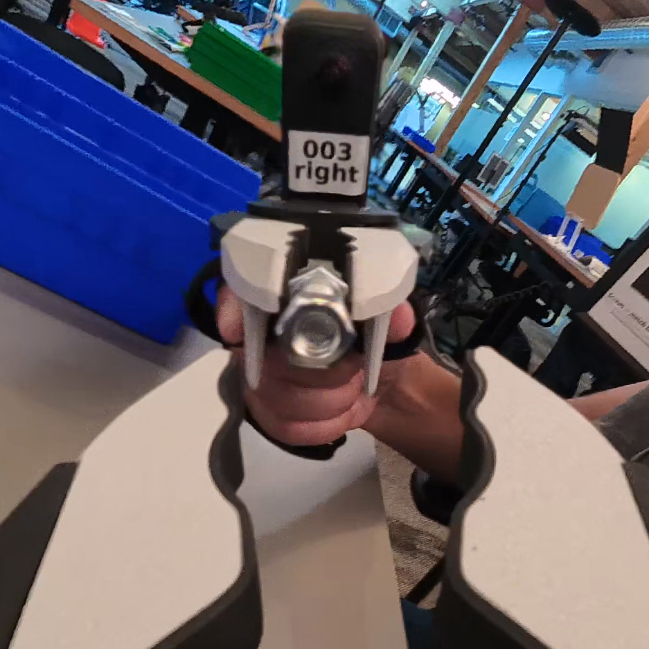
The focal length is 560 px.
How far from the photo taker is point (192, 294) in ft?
0.93

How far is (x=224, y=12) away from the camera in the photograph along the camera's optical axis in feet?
16.71

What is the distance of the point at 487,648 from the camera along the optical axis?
0.209 feet

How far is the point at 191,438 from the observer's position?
0.10m

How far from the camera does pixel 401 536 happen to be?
5.126 ft

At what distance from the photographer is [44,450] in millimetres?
284

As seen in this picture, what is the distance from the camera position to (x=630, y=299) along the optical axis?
31.41 inches

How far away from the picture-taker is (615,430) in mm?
380

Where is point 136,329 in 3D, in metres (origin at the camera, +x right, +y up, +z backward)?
(-0.136, -0.009, -0.416)

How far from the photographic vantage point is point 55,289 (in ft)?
1.33
